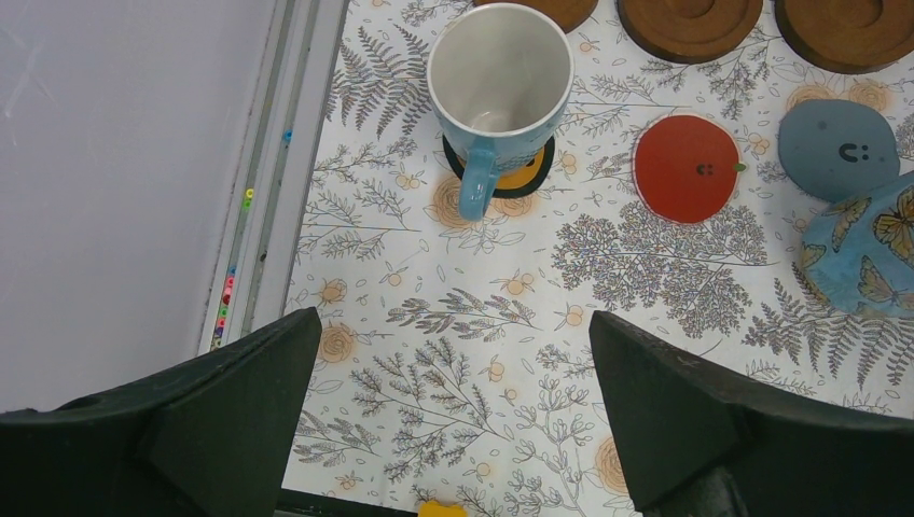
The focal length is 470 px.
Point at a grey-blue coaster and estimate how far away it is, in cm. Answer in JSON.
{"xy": [835, 139], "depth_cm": 34.6}
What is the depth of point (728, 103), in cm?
35.6
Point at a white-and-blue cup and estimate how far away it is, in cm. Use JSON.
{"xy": [499, 72], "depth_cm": 32.1}
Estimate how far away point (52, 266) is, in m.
0.257
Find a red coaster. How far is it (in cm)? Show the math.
Position in the image: (687, 151)
Opposite edges: (686, 115), (686, 222)
Size in the image = 222 − 115 = 107 px
Physical size ≈ 8.5 cm
Distance from the camera = focal length × physical size / size in the image = 470 × 8.5 / 107 = 37.3 cm
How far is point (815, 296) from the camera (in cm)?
32.8
